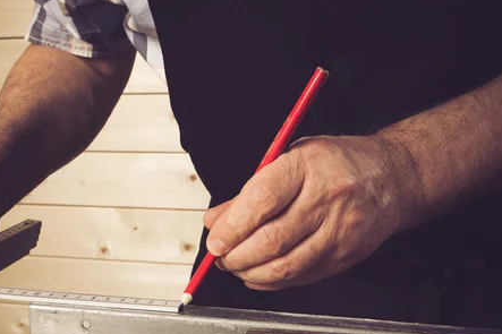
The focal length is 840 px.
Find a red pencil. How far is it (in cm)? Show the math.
Position in the image: (265, 161)
Endpoints: (184, 303), (322, 68)
Size in pixels = sqrt((322 - 184)**2 + (303 - 68)**2) = 273 px
True size ~ 16.5 cm
Distance = focal length * true size / size in pixels = 840 * 16.5 / 273 = 50.8 cm
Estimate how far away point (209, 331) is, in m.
0.47
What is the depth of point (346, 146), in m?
0.50
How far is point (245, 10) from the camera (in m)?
0.62
